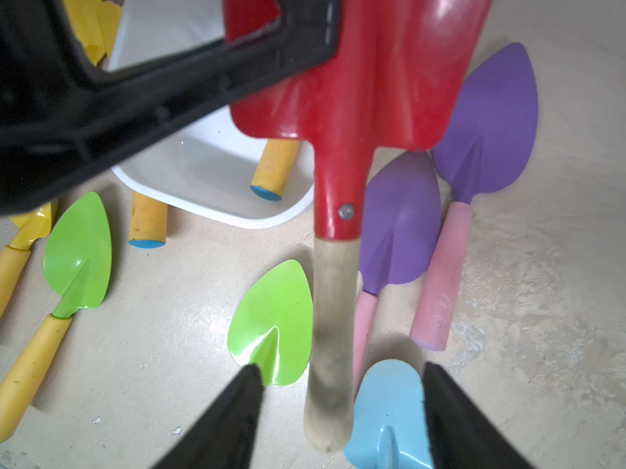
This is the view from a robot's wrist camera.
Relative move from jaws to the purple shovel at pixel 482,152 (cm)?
11.5 cm right, 4.6 cm up, 16.0 cm forward.

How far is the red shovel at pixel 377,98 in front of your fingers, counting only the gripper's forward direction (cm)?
4.2 cm.

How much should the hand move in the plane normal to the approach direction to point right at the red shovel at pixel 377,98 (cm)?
1.2 cm right, 8.5 cm up.

